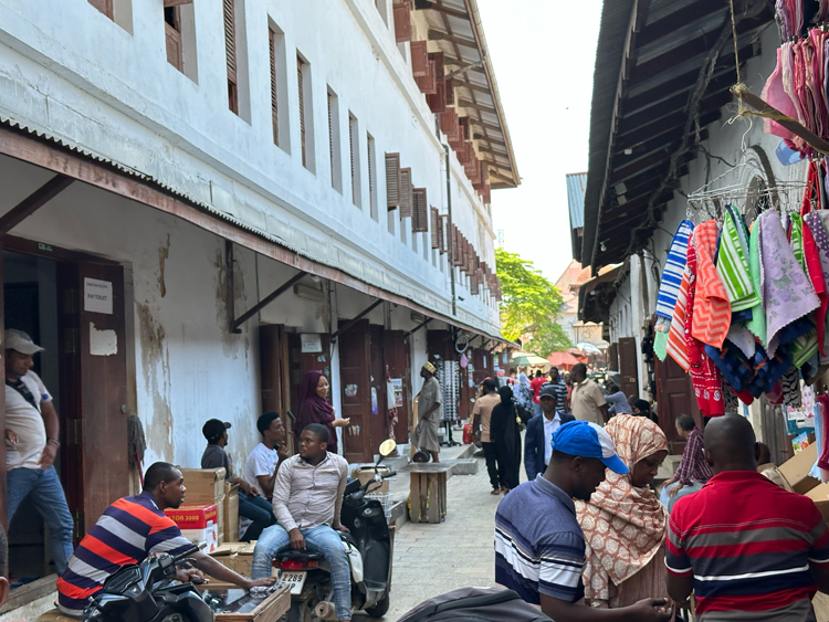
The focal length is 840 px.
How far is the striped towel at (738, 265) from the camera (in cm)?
307.8
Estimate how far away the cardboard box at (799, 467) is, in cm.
473.6
